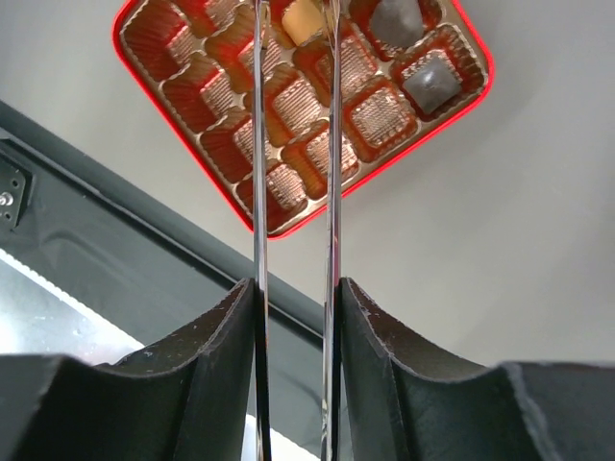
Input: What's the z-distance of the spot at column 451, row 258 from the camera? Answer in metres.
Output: 0.296 metres.
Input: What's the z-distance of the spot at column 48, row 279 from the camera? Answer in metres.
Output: 0.406 metres.
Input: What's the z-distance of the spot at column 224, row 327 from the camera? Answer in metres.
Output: 0.091 metres.
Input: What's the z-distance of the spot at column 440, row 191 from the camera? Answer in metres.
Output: 0.282 metres.
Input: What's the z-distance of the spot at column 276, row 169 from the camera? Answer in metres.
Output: 0.297 metres.
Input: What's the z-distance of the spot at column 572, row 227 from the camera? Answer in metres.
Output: 0.267 metres.
